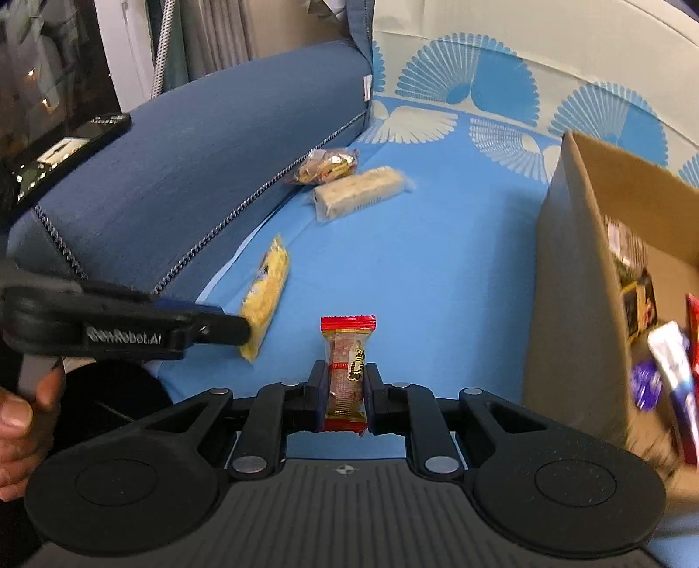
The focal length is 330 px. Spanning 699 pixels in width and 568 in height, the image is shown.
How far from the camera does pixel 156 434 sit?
0.062 m

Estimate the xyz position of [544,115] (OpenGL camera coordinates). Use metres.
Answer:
(0.360, 0.323, -0.448)

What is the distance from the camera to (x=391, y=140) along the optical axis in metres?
0.513

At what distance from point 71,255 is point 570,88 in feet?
2.384

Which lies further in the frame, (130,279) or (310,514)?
(130,279)

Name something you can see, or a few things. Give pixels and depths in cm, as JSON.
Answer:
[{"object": "red-and-gold snack bar", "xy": [347, 372], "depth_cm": 14.1}, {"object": "packet", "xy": [267, 293], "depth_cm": 26.5}, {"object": "cardboard box", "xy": [568, 280], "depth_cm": 18.3}]

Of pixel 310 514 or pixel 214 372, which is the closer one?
pixel 310 514

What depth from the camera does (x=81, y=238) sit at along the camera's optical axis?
0.182 m

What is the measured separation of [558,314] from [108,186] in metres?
0.348

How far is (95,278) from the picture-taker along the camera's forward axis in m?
0.196

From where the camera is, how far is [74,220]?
0.177 meters

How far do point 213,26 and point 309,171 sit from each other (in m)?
0.694

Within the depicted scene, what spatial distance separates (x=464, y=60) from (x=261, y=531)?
663mm

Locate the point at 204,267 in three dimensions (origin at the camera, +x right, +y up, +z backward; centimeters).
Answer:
(-14.3, 2.6, -30.6)

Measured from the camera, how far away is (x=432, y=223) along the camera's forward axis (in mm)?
357

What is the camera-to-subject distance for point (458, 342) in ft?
0.829

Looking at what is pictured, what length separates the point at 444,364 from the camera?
24.1cm

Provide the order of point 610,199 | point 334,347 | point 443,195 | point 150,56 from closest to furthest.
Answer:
point 334,347
point 610,199
point 443,195
point 150,56
